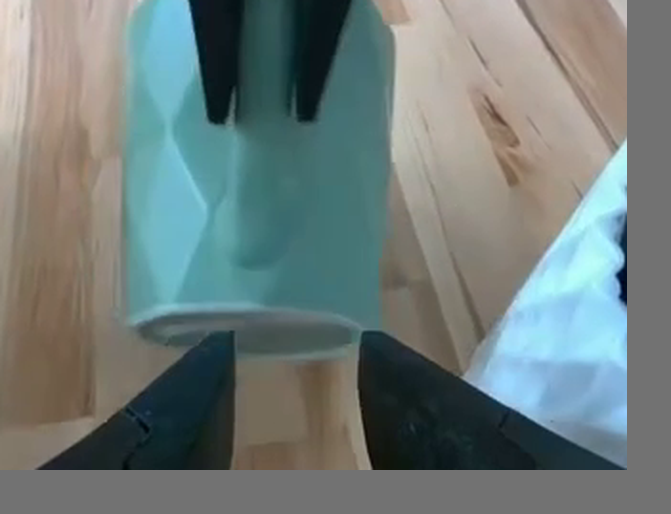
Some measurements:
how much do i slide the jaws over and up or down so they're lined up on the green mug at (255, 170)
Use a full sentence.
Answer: Depth aside, aligning with the green mug at (255, 170) needs a move of 9 millimeters to the left and 26 millimeters up.
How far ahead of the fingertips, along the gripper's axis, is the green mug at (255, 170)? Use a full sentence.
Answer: The along-axis distance from the fingertips to the green mug at (255, 170) works out to 37 millimeters.
